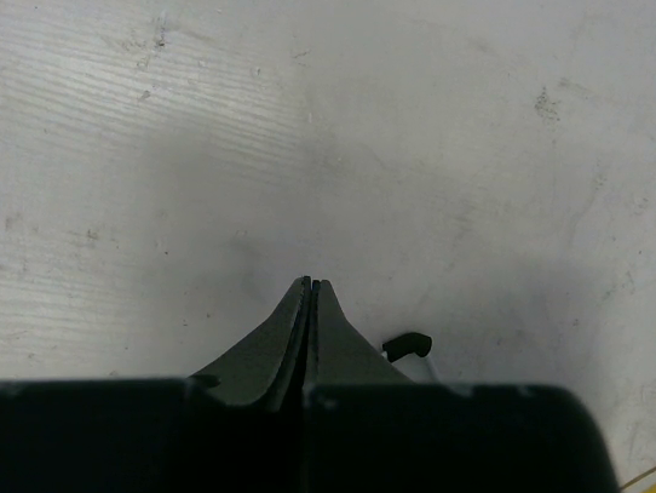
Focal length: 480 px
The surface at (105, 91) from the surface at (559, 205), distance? roughly 0.235 m
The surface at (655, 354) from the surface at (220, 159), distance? roughly 0.301 m
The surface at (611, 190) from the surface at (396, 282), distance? roughly 0.142 m
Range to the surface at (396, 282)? roughly 0.245 m
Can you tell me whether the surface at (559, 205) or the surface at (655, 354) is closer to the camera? the surface at (559, 205)
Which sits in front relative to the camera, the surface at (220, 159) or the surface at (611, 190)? the surface at (220, 159)
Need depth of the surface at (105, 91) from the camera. roughly 0.191 m
